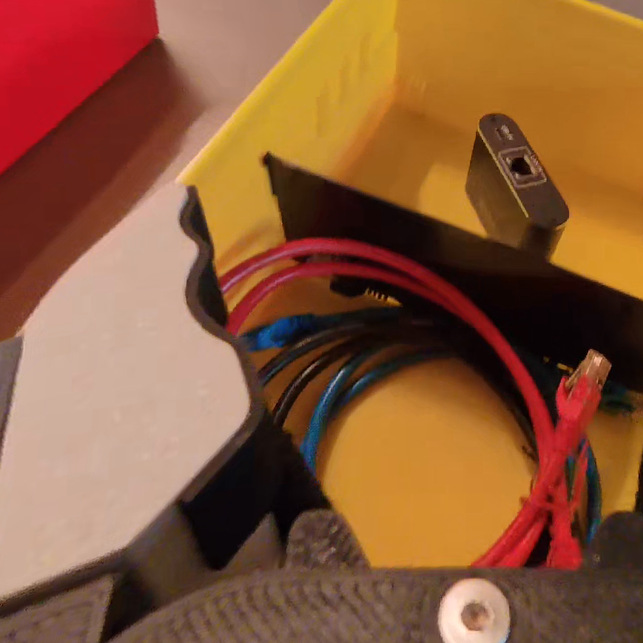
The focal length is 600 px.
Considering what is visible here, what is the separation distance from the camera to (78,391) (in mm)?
87

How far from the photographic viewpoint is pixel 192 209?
0.391 feet

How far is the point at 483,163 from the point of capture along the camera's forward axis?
288mm

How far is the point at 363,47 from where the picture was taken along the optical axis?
0.285m

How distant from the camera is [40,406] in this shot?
0.283ft

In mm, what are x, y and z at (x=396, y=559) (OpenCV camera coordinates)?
(33, 90, 254)

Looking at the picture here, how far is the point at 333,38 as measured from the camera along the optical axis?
0.832ft

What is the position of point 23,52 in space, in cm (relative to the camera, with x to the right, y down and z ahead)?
(-13.3, -12.8, 29.9)

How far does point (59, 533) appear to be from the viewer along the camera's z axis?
73 mm

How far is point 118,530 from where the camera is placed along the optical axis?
7.2 centimetres

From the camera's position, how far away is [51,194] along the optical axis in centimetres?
33.5
